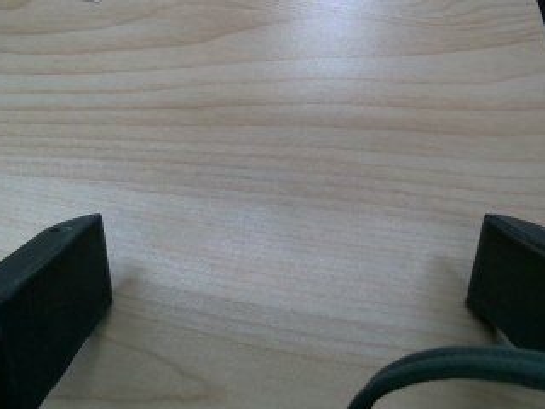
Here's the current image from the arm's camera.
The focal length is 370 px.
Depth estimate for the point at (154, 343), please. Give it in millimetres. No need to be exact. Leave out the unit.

90

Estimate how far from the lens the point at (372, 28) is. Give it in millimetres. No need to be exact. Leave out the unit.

142

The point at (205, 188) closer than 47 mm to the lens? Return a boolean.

False

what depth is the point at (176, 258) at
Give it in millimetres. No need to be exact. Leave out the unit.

100

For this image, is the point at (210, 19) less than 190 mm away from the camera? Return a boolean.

True

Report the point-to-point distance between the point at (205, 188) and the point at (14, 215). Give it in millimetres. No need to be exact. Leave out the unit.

56

